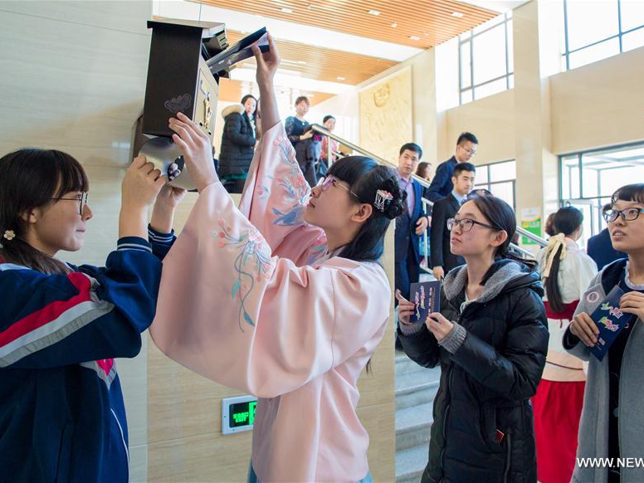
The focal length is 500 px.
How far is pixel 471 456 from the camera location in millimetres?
1697

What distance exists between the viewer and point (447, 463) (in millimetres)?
1761

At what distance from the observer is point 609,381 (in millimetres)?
1834

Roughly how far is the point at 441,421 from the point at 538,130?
980cm

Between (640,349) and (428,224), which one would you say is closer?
(640,349)

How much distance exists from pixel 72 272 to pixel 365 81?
50.2ft

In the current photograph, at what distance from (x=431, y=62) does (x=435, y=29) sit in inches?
50.8

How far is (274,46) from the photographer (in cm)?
140

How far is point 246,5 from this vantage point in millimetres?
10156

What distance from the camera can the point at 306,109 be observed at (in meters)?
6.56

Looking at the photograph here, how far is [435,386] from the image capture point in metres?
4.11

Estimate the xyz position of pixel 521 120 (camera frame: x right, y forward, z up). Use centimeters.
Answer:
(426, 1062, 258)

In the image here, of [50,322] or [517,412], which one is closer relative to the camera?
[50,322]

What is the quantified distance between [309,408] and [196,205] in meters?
0.53

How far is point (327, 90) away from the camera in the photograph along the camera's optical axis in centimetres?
1625

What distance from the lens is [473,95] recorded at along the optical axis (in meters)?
12.7

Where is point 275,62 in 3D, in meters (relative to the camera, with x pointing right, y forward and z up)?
(-0.13, 1.43, 0.51)

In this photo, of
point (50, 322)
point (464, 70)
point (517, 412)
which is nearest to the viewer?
point (50, 322)

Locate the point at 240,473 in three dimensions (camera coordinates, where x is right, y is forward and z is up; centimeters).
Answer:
(-35, 213, -98)

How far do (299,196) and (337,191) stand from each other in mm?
154

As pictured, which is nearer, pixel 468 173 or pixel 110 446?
pixel 110 446

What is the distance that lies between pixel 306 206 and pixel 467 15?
11038mm

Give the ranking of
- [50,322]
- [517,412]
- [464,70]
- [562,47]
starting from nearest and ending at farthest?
1. [50,322]
2. [517,412]
3. [562,47]
4. [464,70]
